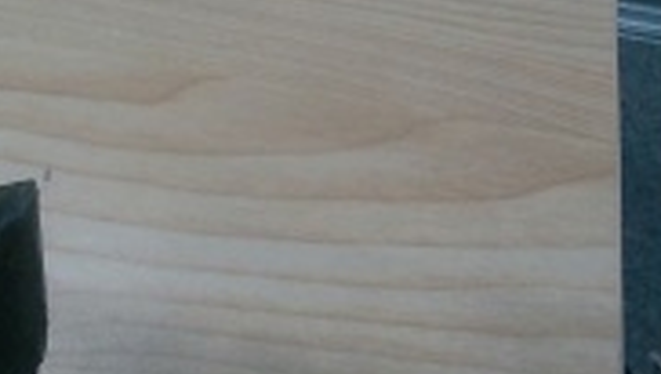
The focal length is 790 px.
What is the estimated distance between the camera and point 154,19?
0.199 meters

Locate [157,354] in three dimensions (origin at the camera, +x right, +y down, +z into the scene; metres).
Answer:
(-0.030, 0.029, 0.135)

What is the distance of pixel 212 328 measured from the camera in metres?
0.139

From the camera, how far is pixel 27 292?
0.089 meters

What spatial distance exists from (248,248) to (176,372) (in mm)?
29

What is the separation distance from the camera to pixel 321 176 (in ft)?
0.540

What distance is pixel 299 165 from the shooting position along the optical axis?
0.546 ft

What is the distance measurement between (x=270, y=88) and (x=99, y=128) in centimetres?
4.0

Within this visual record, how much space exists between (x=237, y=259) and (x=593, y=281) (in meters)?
0.067

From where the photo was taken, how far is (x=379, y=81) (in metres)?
0.186

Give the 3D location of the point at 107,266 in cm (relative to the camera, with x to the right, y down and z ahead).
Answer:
(-4.2, 1.5, 14.6)

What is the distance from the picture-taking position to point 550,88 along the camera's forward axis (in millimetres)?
187

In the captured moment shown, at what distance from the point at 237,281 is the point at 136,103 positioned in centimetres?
5.5

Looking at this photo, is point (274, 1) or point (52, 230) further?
point (274, 1)

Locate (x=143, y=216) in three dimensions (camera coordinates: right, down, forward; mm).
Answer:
(-37, 6, 155)

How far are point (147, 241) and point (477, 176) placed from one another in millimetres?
69

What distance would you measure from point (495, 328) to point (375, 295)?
0.072ft

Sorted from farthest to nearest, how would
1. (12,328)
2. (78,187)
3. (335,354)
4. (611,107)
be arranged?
(611,107) → (78,187) → (335,354) → (12,328)

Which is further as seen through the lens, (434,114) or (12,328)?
(434,114)

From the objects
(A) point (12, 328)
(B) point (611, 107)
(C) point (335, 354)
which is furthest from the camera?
(B) point (611, 107)

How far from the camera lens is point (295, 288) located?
5.71 inches

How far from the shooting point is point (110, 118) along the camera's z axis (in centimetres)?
17.3

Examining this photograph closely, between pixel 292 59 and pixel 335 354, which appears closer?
pixel 335 354
